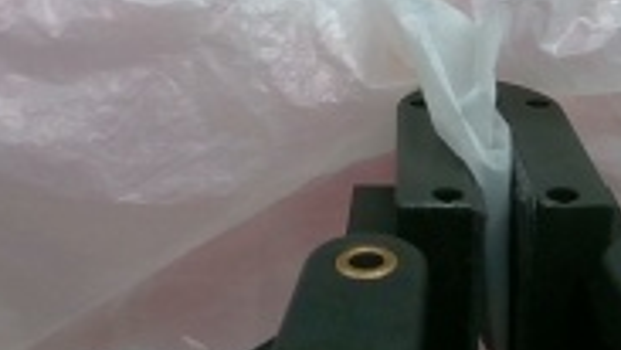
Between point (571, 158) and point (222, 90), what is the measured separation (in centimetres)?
7.2

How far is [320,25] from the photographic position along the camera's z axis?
0.431 feet

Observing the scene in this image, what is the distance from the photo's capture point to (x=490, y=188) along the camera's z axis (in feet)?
0.292

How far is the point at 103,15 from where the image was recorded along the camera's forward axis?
0.142 m

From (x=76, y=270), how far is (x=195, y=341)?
0.028 m

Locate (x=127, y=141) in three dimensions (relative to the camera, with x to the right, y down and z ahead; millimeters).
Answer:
(-34, -7, 144)

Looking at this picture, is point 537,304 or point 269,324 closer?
point 537,304

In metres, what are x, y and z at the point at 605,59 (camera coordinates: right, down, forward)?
(0.047, -0.018, 0.111)

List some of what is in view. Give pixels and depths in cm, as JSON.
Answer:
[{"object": "bag", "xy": [106, 35], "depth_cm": 14.3}]

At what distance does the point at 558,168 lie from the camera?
3.30 inches

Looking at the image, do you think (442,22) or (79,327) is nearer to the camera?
(442,22)

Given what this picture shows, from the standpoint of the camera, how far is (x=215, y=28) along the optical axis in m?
0.137

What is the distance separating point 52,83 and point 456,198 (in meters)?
0.092

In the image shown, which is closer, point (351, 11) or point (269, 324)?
point (351, 11)

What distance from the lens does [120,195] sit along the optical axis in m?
0.145

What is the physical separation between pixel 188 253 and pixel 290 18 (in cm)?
5.0

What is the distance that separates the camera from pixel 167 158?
142 millimetres

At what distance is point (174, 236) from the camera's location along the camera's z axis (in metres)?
0.147
